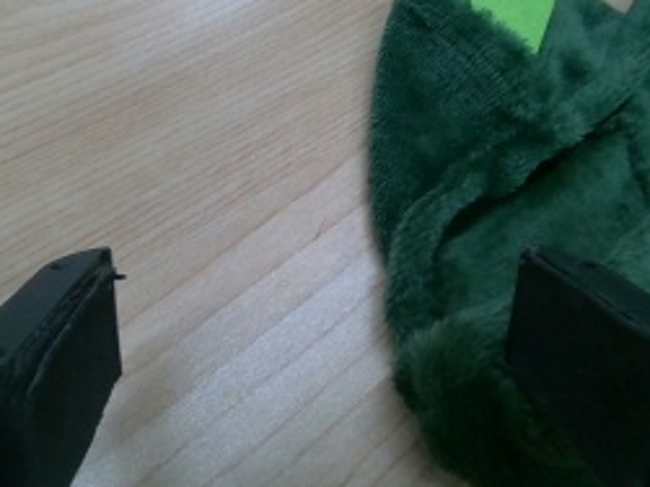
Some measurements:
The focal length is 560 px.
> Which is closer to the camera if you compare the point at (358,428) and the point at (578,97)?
the point at (358,428)
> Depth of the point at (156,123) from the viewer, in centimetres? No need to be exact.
15 centimetres
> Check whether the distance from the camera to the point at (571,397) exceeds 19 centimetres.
no
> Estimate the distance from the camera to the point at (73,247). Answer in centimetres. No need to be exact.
13 centimetres
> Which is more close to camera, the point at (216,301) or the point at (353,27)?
the point at (216,301)
